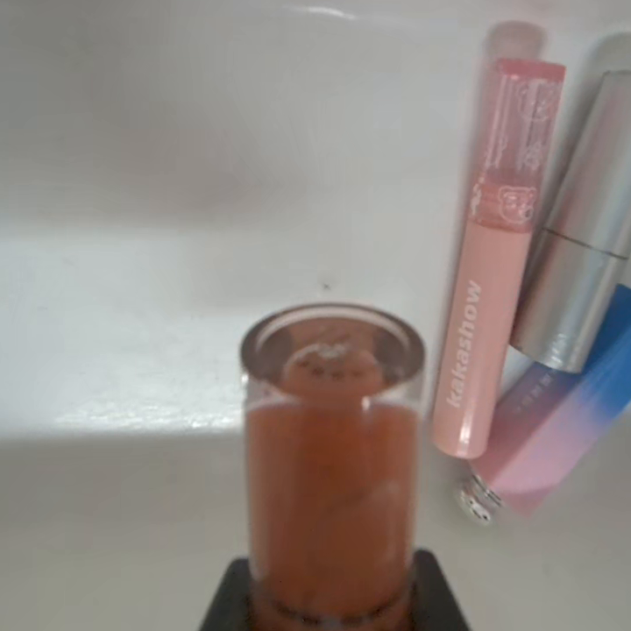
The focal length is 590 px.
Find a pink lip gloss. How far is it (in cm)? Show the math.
Position in the image: (523, 86)
Edge pixels: (455, 455), (528, 59)
Apparent size = √((528 − 455)² + (455 − 59)²) = 403 px
True size ≈ 10.2 cm
Depth = focal length × true size / apparent size = 590 × 10.2 / 403 = 14.9 cm
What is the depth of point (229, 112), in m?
0.140
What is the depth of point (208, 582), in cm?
17.1
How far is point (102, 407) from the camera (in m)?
0.153
